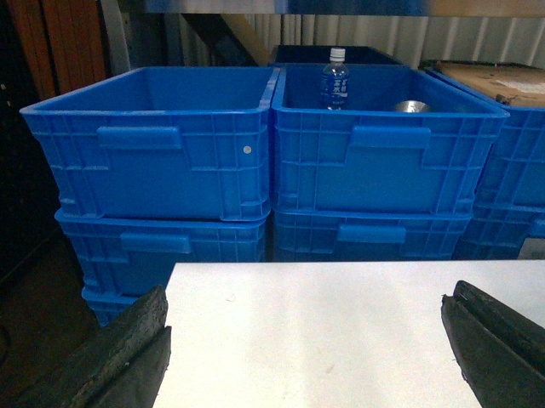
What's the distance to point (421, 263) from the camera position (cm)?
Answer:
50.4 cm
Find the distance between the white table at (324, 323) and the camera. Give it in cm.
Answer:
40.9 cm
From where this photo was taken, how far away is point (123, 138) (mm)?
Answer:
424 mm
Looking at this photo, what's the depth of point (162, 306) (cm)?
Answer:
9.8 cm
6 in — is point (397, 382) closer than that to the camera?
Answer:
no
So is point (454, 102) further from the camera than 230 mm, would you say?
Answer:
yes
